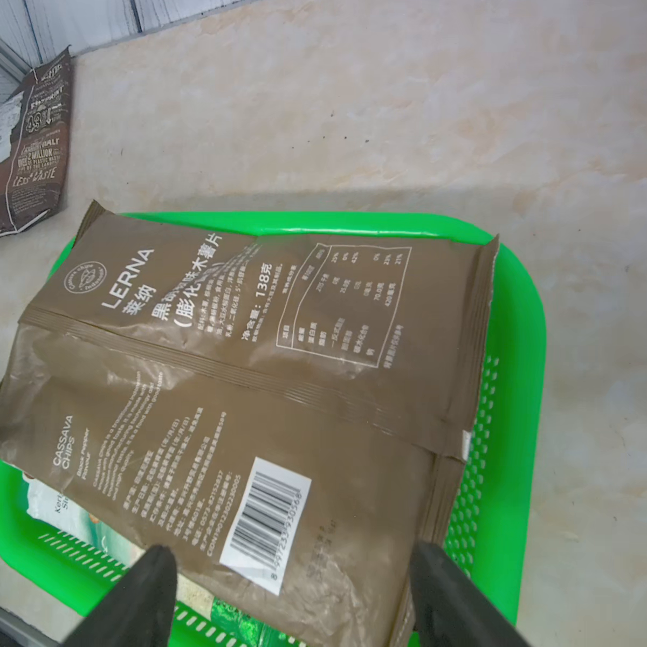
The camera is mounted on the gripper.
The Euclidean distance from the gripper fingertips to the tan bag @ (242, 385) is 11.2 centimeters.
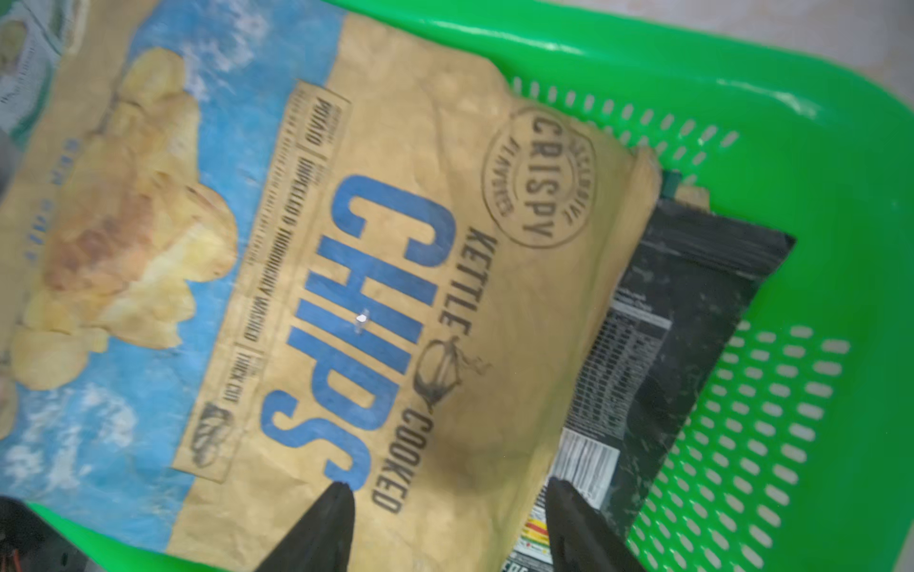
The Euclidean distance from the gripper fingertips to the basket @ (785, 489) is 11.4 centimeters.
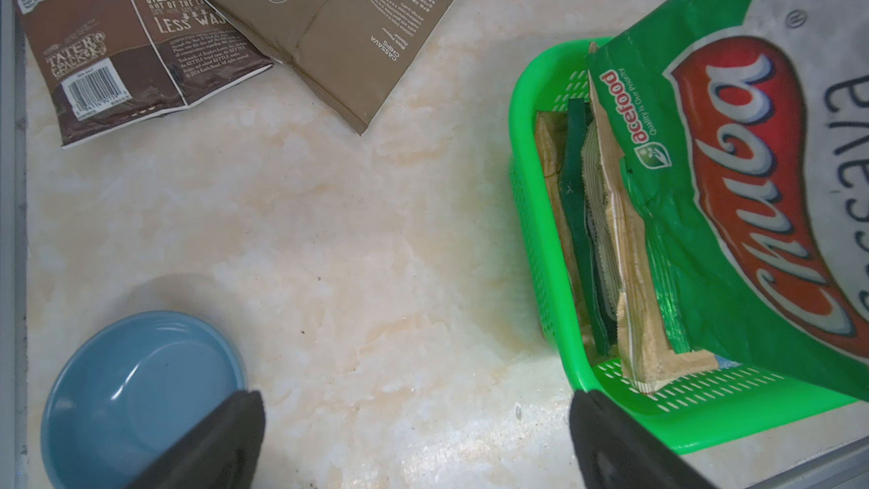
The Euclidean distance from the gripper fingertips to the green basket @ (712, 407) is 24.5 centimeters.
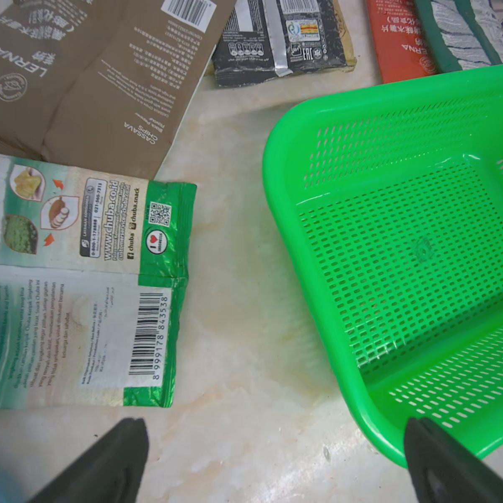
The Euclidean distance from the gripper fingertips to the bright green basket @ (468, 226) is 35.4 centimeters.
